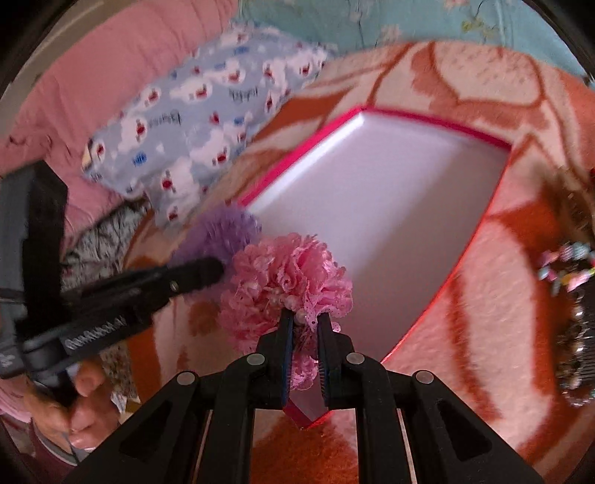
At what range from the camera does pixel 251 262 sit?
0.428 ft

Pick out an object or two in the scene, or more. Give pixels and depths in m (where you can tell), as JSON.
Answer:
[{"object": "pink lace scrunchie", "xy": [286, 276]}, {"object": "purple scrunchie", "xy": [219, 235], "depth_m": 0.148}]

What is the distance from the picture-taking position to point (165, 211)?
1.113ft

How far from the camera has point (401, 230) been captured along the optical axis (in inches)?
6.52

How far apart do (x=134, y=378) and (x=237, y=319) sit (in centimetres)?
28.1

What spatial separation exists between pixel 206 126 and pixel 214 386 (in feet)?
1.226

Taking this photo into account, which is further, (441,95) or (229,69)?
(229,69)

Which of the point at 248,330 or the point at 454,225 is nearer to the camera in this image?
the point at 248,330

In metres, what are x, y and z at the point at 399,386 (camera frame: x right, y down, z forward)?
(0.035, 0.047, 0.067)

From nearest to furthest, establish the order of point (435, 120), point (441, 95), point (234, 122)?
point (435, 120) < point (441, 95) < point (234, 122)

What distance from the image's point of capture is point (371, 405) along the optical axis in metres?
0.054

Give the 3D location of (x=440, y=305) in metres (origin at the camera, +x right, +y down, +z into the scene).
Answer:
(0.089, 0.033, 0.127)

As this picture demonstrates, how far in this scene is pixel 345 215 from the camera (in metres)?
0.199

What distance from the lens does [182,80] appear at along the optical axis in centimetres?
27.3

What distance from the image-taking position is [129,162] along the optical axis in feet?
0.940

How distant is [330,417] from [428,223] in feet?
0.505

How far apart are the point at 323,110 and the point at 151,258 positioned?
388 mm

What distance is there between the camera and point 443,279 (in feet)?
0.428
